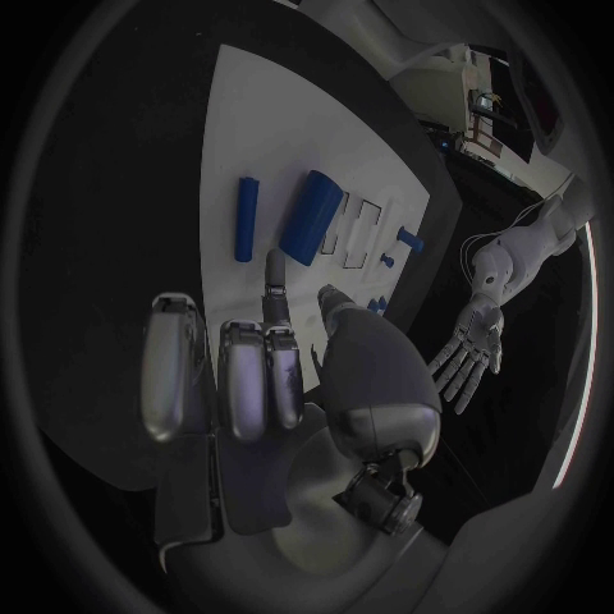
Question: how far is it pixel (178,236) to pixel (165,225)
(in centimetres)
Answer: 1.1 centimetres

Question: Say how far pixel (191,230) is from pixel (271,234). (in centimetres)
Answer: 6.5 centimetres

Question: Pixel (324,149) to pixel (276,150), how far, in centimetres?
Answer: 4.4 centimetres

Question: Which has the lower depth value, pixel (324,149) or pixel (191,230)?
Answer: pixel (191,230)

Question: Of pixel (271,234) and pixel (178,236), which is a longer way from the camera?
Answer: pixel (271,234)

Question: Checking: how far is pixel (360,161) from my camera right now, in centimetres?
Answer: 14.9 centimetres

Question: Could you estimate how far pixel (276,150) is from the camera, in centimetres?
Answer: 10.7 centimetres

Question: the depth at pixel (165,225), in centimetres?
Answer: 8.9 centimetres

